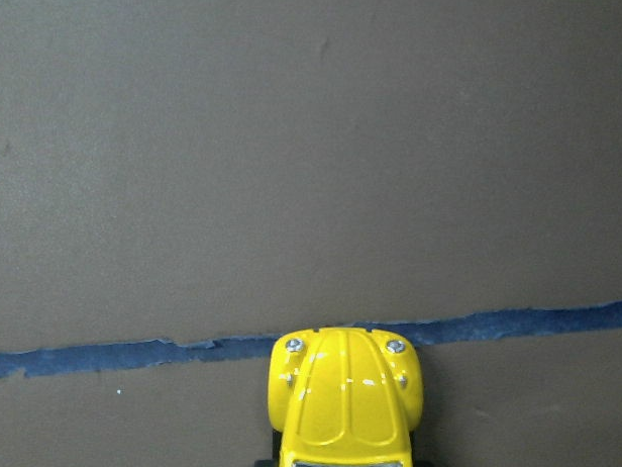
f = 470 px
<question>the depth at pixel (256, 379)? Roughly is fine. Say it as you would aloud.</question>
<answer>sixteen centimetres</answer>
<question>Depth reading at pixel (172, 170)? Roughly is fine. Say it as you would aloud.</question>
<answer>seventeen centimetres</answer>
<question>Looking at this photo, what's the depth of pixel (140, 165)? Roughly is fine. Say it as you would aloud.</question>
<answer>eighteen centimetres</answer>
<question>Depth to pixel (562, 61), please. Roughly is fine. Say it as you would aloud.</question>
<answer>seventeen centimetres</answer>
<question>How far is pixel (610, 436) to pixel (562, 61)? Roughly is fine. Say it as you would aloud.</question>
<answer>thirteen centimetres</answer>
